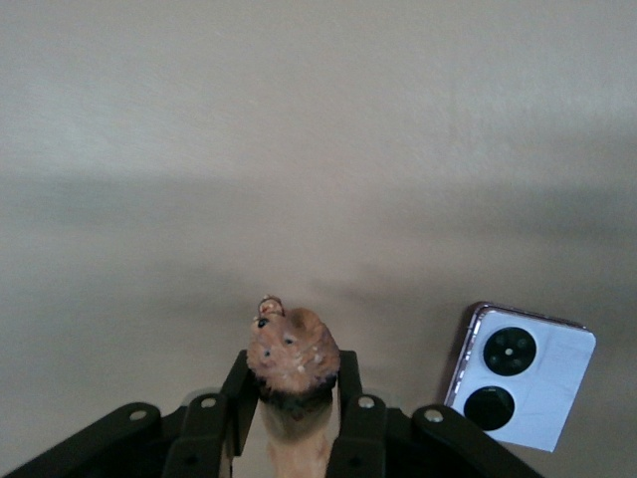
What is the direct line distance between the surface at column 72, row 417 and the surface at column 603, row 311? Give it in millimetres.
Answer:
359 millimetres.
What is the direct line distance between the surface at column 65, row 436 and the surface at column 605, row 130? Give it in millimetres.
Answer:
399 millimetres.
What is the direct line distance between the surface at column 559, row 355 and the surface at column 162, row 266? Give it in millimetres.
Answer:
249 millimetres.
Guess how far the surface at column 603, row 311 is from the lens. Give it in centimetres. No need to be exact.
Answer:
24 centimetres.
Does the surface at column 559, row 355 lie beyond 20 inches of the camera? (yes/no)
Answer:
No.
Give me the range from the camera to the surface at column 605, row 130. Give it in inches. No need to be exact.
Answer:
9 inches.
